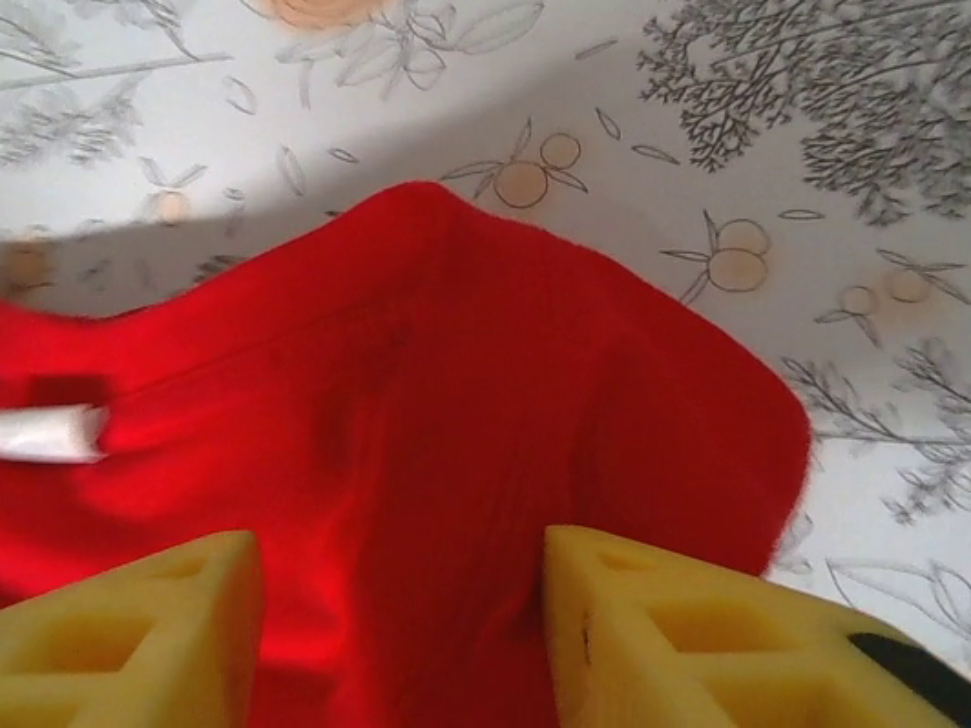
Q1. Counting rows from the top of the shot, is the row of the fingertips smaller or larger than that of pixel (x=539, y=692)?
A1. The row number is smaller for the fingertips.

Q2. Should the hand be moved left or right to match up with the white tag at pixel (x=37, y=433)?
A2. The white tag at pixel (x=37, y=433) lies to the gripper's left.

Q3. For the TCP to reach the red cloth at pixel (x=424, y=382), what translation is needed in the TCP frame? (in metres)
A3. The gripper-frame move from the fingertips to the red cloth at pixel (x=424, y=382) is 0.00 m to the right, 0.01 m up and 0.03 m forward.

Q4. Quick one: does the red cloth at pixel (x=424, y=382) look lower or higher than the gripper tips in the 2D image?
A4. The red cloth at pixel (x=424, y=382) is higher in the 2D image.

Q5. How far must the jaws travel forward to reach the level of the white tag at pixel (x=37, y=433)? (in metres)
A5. The forward distance from the fingertips along the approach axis to the white tag at pixel (x=37, y=433) is 0.04 m.

